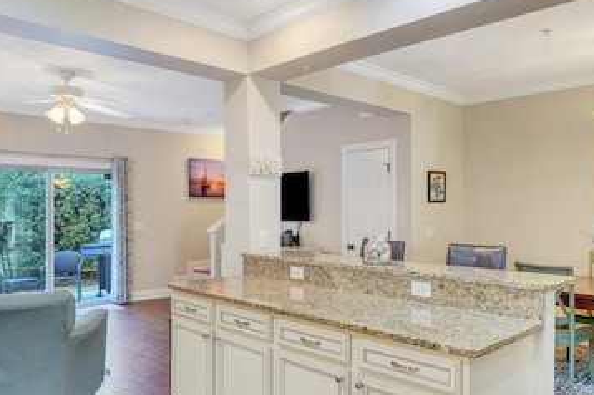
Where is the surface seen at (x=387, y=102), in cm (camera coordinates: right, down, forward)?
(94, -96, 520)

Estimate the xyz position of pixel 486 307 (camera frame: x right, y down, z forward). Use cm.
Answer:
(91, 53, 234)

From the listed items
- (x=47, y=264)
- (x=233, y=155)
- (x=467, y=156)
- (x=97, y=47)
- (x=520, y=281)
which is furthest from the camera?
(x=47, y=264)

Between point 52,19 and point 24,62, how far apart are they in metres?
2.23

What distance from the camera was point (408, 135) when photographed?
5.50 metres

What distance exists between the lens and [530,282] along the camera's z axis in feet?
7.31

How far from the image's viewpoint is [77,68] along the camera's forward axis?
5.21 m

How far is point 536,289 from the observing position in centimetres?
217

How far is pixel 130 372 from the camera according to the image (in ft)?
14.9

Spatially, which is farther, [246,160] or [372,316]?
[246,160]

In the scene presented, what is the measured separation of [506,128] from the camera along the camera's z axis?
574 cm

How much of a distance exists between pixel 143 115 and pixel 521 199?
5355mm

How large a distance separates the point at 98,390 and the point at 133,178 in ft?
15.5

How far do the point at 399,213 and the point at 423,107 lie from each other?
1209mm

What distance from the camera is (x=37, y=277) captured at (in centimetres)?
762

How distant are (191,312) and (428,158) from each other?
11.3 feet

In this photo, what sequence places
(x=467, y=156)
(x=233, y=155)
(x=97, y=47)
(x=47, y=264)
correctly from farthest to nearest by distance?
(x=47, y=264) → (x=467, y=156) → (x=233, y=155) → (x=97, y=47)

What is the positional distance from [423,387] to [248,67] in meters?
2.82

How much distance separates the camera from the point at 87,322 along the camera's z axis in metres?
3.64

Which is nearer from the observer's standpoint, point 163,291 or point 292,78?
point 292,78

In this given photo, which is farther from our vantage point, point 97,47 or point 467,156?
point 467,156

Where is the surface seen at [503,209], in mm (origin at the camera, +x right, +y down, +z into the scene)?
(2397, 147, 5730)

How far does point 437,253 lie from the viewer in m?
5.78
